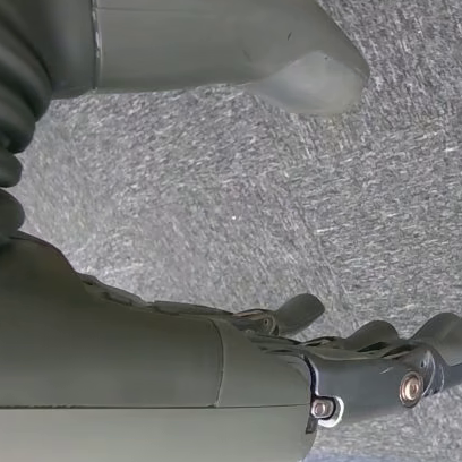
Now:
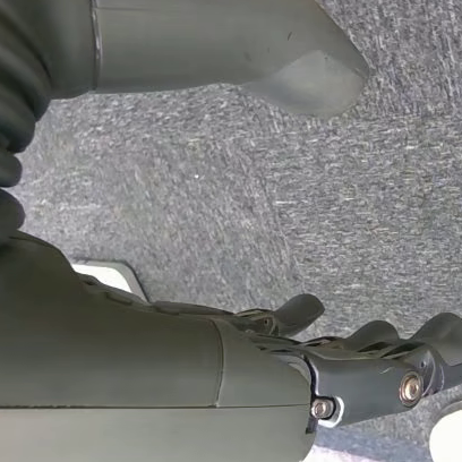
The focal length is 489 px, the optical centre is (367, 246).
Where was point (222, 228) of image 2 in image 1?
[265, 267]
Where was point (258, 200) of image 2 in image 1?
[298, 232]
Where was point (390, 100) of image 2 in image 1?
[421, 104]
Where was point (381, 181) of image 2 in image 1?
[423, 191]
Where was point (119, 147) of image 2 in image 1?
[155, 202]
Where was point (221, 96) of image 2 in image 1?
[249, 132]
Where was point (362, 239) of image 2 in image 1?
[411, 255]
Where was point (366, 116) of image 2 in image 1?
[399, 125]
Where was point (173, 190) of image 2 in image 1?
[212, 236]
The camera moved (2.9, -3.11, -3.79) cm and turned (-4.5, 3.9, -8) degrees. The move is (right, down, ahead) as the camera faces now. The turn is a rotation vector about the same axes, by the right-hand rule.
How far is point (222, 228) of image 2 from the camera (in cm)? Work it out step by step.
In image 1: (265, 267)
Lens distortion: small
Corrected for the turn = (265, 267) rotated by (4.5, -3.9, 8) degrees = (230, 212)
Disparity in y = 212 - 228 = -16 px
Pixels from centre = 212 - 246 = -34 px
Depth = (focal length * move down - pixels from centre * move ahead) / disparity = (489 * (-3.11) - (-34) * (-3.79)) / (-16) = (-1520.79 - 128.86) / (-16) = -1649.65 / (-16) = 103.1 cm
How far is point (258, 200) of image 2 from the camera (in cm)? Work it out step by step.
In image 1: (298, 232)
Lens distortion: small
Corrected for the turn = (298, 232) rotated by (4.5, -3.9, 8) degrees = (269, 181)
Disparity in y = 181 - 200 = -19 px
Pixels from centre = 181 - 246 = -65 px
Depth = (focal length * move down - pixels from centre * move ahead) / disparity = (489 * (-3.11) - (-65) * (-3.79)) / (-19) = (-1520.79 - 246.35) / (-19) = -1767.14 / (-19) = 93.0 cm
